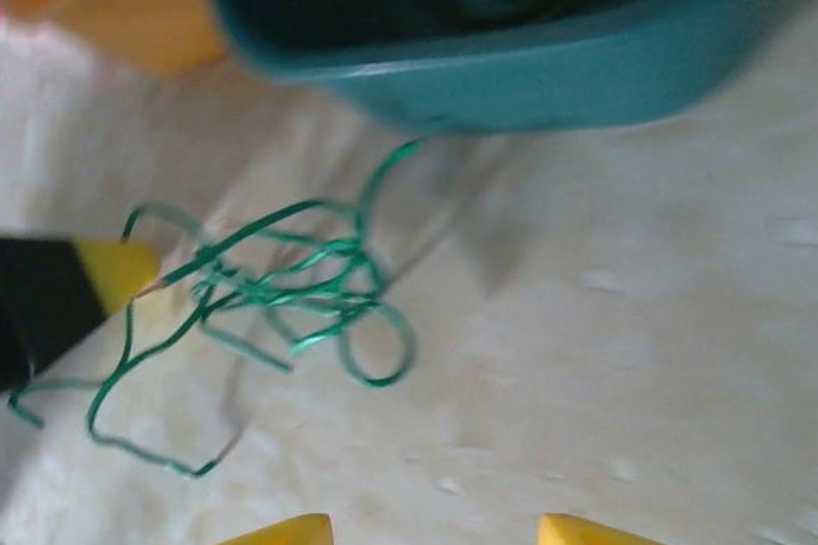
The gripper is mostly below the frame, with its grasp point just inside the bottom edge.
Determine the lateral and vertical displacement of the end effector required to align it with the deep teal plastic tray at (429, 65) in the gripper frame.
left 0.001 metres, up 0.074 metres
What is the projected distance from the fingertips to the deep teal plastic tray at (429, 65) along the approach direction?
0.063 metres
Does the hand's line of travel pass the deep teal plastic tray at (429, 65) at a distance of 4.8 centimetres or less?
no
